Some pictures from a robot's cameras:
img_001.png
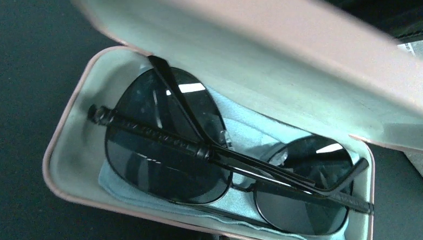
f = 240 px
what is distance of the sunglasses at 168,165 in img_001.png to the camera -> 94 millimeters.
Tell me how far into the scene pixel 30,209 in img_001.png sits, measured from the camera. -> 94 millimeters.
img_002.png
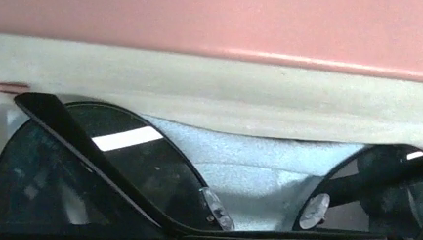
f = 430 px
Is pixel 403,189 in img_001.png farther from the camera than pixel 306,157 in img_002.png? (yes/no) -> Yes.
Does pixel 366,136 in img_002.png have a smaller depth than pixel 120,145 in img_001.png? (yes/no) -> No.
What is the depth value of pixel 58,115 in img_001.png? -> 106 millimeters.
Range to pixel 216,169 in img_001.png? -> 99 millimeters.
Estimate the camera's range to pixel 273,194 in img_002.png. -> 110 millimeters.
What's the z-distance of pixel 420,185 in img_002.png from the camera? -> 110 millimeters.
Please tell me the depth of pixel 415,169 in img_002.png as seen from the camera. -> 111 millimeters.
